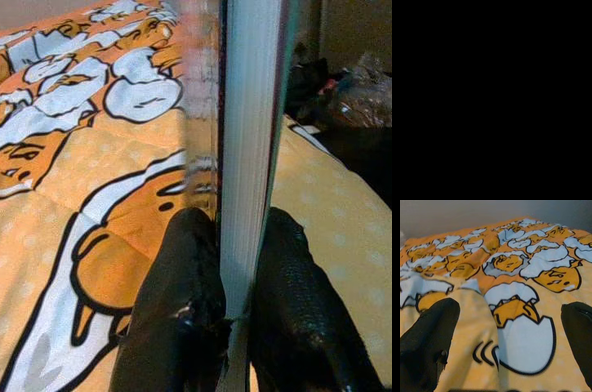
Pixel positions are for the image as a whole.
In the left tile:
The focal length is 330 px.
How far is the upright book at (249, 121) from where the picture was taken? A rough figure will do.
Looks like 6 cm.

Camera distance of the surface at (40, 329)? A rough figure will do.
Close to 22 cm.

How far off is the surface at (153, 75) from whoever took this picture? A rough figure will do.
It's 49 cm away.

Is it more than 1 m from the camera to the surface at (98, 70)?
Nope.

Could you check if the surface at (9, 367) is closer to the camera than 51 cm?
Yep.

